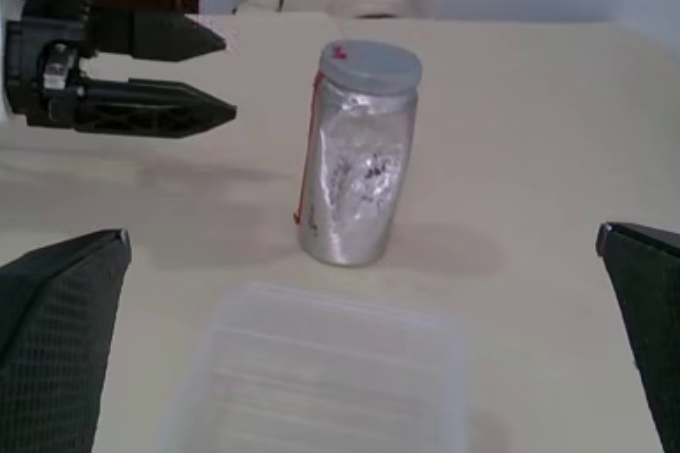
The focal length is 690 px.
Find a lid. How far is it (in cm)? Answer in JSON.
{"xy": [362, 65], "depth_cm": 33.5}
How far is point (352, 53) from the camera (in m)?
0.343
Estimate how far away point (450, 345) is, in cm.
33.2
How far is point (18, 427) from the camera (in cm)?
6.5
